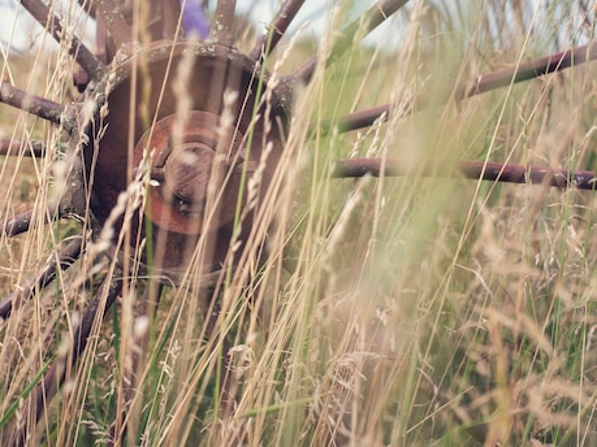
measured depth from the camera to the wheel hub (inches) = 32
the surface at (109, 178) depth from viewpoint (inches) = 33
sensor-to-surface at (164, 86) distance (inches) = 32
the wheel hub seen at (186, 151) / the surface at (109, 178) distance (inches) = 3
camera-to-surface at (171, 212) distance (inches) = 33
